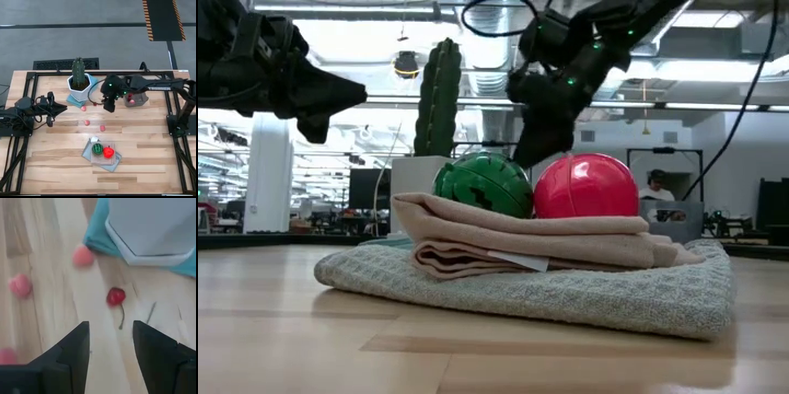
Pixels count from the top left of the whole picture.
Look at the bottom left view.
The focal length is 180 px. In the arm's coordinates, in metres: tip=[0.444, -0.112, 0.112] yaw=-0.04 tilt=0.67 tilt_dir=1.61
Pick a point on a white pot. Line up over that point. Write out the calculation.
White pot: at (159, 230)
Going straight down, the gripper lands at: (109, 341)
Error right in the image ≈ 0.050 m
Error up in the image ≈ 0.098 m
Image right, in the arm's axes = (cos(yaw), sin(yaw)) = (cos(-0.04), sin(-0.04)) = (0.999, -0.040)
Image up, in the arm's axes = (-sin(yaw), cos(yaw)) = (0.040, 0.999)
Move = error right * image right + error up * image up = 0.050 * (0.999, -0.040) + 0.098 * (0.040, 0.999) = (0.054, 0.096) m
Goal = tip + move = (0.444, -0.112) + (0.054, 0.096) = (0.498, -0.016) m
Distance to move = sqrt(0.054^2 + 0.096^2) = 0.110 m
Lined up to begin with (within 0.02 m)? 0.110 >= 0.02, so no
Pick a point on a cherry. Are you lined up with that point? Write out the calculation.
Cherry: at (116, 296)
Going straight down, the gripper lands at: (109, 341)
Error right in the image ≈ 0.011 m
Error up in the image ≈ 0.052 m
Image right, in the arm's axes = (cos(yaw), sin(yaw)) = (cos(-0.04), sin(-0.04)) = (0.999, -0.040)
Image up, in the arm's axes = (-sin(yaw), cos(yaw)) = (0.040, 0.999)
Move = error right * image right + error up * image up = 0.011 * (0.999, -0.040) + 0.052 * (0.040, 0.999) = (0.013, 0.052) m
Goal = tip + move = (0.444, -0.112) + (0.013, 0.052) = (0.457, -0.060) m
Distance to move = sqrt(0.013^2 + 0.052^2) = 0.054 m
Lined up (within 0.02 m)? 0.054 >= 0.02, so no
